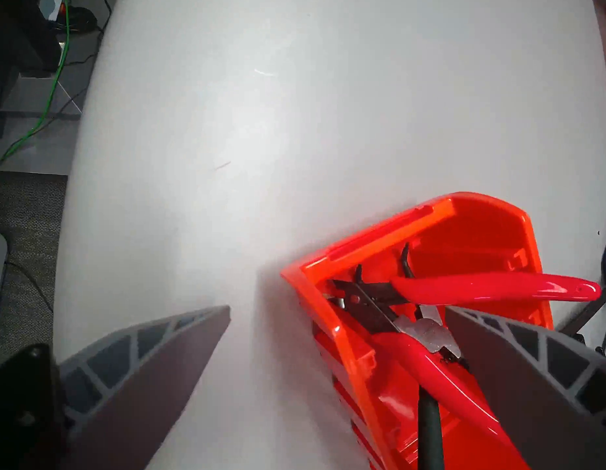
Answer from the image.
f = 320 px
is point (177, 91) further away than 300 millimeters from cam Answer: no
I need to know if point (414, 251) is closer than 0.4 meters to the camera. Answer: yes
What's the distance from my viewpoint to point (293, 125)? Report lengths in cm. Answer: 17.0 centimeters
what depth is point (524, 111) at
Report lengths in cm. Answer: 23.3 centimeters
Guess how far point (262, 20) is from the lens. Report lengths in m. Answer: 0.164 meters
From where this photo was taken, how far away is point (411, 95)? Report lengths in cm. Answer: 19.5 centimeters
